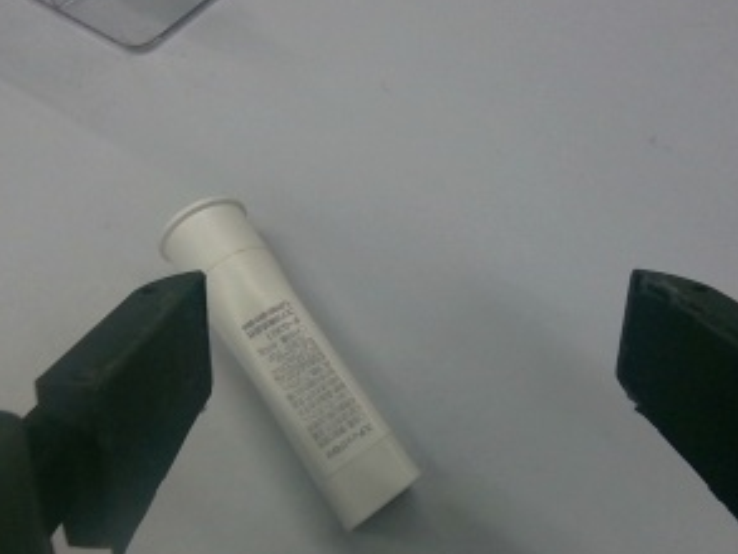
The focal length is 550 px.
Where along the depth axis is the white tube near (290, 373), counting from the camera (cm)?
12.7 centimeters
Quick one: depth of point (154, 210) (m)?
0.171 meters
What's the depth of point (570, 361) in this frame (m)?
0.157 meters
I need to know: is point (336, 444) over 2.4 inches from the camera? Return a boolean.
true
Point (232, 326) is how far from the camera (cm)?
13.1 centimeters
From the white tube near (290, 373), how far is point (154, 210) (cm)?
8.0 centimeters
